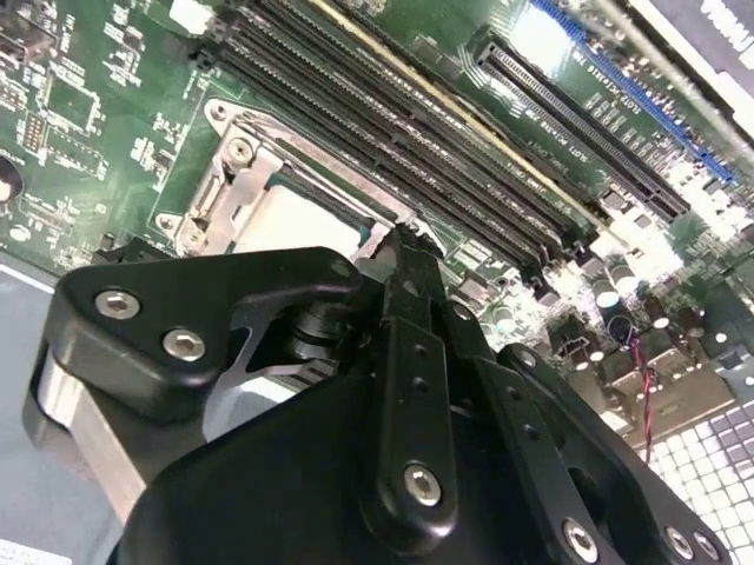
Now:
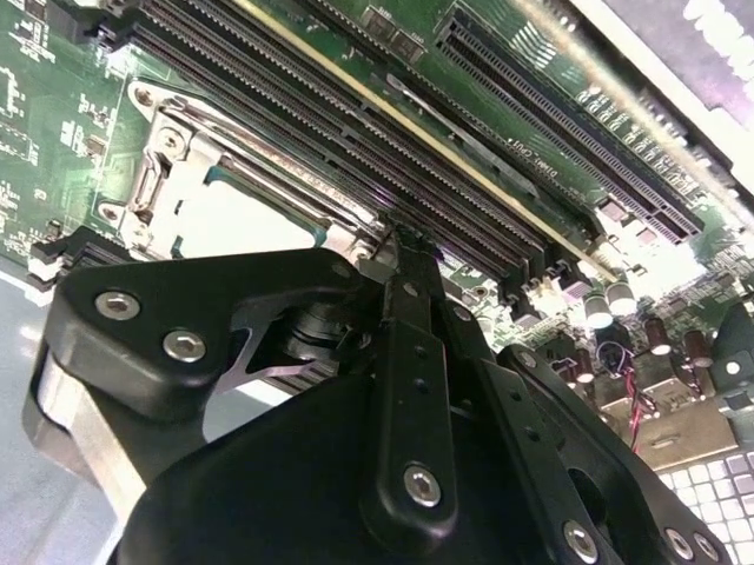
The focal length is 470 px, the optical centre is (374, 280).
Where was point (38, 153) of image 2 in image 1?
[106, 169]
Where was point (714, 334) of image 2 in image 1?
[701, 311]
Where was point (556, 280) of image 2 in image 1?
[572, 261]
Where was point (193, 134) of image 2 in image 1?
[260, 144]
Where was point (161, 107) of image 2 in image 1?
[234, 121]
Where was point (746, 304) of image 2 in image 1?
[727, 279]
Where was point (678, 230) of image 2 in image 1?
[670, 210]
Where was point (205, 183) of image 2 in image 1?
[265, 188]
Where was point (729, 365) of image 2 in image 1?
[718, 336]
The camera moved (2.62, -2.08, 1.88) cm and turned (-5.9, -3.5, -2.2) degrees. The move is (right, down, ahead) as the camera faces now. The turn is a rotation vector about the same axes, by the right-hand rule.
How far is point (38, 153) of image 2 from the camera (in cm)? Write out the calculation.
Same point in image 1: (106, 169)
Lens distortion: small
Without the rotation = (106, 169) rotated by (5.9, 3.5, 2.2) degrees = (141, 111)
Parallax in x = 141 - 38 = 103 px
Pixels from centre = 141 - 374 = -233 px
Depth = (focal length * move right - pixels from centre * move ahead) / parallax = (470 * 2.62 - (-233) * 1.88) / 103 = (1231.4 - (-438.04)) / 103 = 1669.44 / 103 = 16.2 cm
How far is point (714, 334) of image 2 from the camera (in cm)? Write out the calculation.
Same point in image 1: (701, 311)
Lens distortion: small
Without the rotation = (701, 311) rotated by (5.9, 3.5, 2.2) degrees = (744, 276)
Parallax in y = 276 - 334 = -58 px
Pixels from centre = 276 - 280 = -4 px
Depth = (focal length * move down - pixels from centre * move ahead) / parallax = (470 * (-2.08) - (-4) * 1.88) / (-58) = (-977.6 - (-7.52)) / (-58) = -970.08 / (-58) = 16.7 cm
